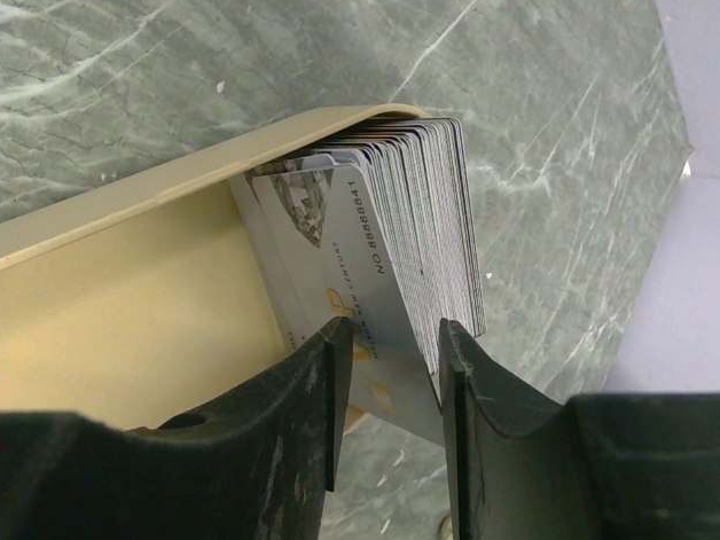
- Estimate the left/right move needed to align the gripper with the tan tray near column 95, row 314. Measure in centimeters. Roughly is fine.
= left 9
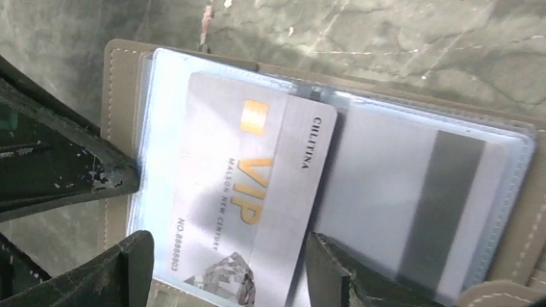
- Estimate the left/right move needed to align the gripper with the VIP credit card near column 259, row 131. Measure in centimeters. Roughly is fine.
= right 1
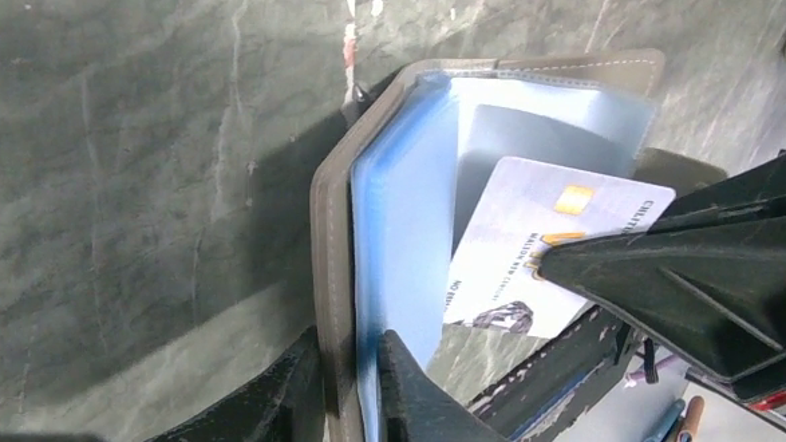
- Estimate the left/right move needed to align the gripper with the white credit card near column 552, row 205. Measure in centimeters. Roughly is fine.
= right 6
